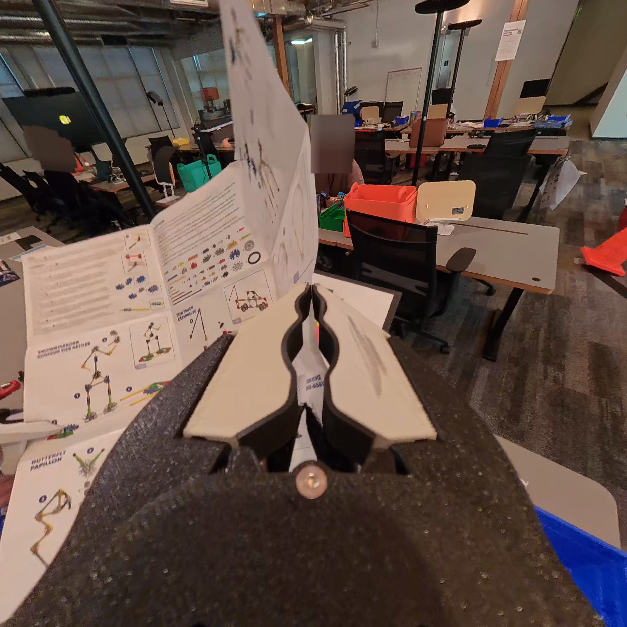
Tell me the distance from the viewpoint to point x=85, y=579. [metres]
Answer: ~0.040 m
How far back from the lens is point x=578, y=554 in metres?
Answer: ~0.342 m
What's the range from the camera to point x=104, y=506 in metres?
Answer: ~0.051 m
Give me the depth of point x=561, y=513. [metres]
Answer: ~0.416 m
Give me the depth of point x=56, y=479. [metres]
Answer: ~0.303 m
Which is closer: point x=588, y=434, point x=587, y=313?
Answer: point x=588, y=434
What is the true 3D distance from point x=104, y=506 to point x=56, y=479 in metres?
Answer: ~0.390 m
